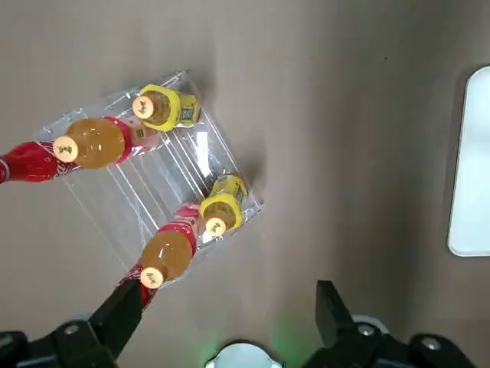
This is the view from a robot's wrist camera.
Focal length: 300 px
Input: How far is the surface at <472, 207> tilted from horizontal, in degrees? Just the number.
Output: 1
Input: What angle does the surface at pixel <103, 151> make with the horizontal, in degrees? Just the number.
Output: 70
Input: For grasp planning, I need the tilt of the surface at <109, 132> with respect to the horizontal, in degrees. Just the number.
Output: 75
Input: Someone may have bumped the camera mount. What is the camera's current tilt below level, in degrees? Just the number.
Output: 76
